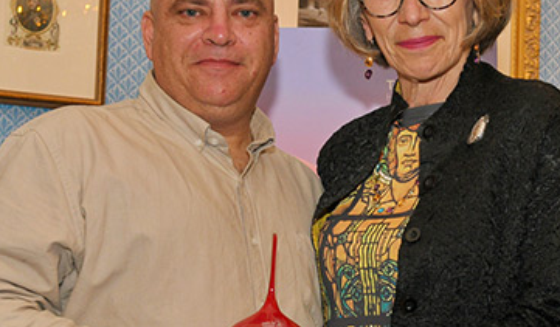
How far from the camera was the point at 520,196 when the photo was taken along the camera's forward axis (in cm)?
199

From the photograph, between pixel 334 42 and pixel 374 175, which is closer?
pixel 374 175

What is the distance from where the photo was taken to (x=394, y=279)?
82.8 inches

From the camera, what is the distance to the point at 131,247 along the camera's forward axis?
6.89 feet

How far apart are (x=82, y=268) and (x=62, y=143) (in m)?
0.24

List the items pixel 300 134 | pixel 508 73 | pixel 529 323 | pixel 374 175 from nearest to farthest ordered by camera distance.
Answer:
pixel 529 323 → pixel 374 175 → pixel 300 134 → pixel 508 73

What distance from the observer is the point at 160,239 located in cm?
213

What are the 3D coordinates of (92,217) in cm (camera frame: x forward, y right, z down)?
(208, -35, 10)

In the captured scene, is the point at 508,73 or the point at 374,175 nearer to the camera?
the point at 374,175

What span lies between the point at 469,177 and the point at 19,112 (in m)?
1.61

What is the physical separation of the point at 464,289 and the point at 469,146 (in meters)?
0.29

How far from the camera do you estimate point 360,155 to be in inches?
92.6

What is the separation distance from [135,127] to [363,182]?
48 cm

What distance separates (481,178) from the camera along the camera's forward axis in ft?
6.69

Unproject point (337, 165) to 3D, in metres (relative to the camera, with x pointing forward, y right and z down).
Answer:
(2.48, 0.13, 0.00)

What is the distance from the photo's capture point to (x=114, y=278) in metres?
2.09

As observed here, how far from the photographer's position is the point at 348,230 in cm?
224

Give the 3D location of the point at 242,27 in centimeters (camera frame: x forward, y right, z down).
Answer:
(234, -8, -29)

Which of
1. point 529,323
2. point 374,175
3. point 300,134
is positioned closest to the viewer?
point 529,323

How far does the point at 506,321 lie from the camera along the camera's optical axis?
195 cm

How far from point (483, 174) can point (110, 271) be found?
71cm

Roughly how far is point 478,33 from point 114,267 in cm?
87

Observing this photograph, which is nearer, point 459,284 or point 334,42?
point 459,284
